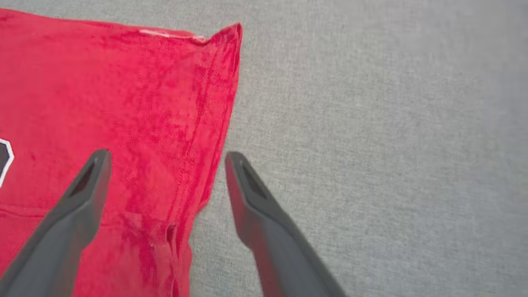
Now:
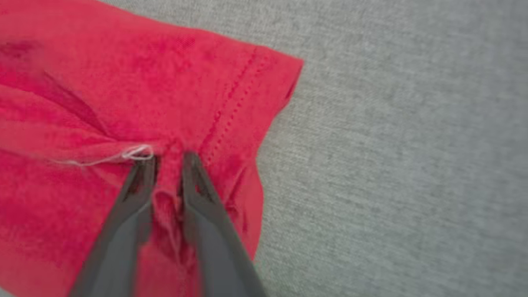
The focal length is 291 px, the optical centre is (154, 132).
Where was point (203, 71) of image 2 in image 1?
[160, 177]
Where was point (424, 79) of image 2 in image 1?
[284, 176]
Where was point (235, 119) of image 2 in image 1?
[180, 206]
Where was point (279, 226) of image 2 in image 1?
[212, 272]
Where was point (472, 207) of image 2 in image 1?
[320, 250]
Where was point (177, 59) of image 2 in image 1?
[144, 170]
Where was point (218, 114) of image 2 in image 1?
[170, 203]
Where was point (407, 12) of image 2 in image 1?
[272, 137]
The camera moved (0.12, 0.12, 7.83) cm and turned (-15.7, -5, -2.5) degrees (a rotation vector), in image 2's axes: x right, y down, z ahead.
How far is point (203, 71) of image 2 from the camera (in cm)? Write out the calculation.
Same point in image 1: (160, 177)
Lens distortion: small
Corrected for the turn = (160, 177) rotated by (15.7, 5, 2.5) degrees = (185, 98)
Shift in y = 98 − 71 = 27 px
Pixels from centre = 98 − 132 = -34 px
Depth = (focal length × move down − pixels from centre × move ahead) / shift = (291 × 0.12 − (-34) × 7.83) / 27 = (34.92 − (-266.22)) / 27 = 301.14 / 27 = 11.2 cm
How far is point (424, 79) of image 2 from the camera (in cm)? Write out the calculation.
Same point in image 1: (284, 176)
Lens distortion: too large to triangulate
Depth by eye ≈ 10.3 cm
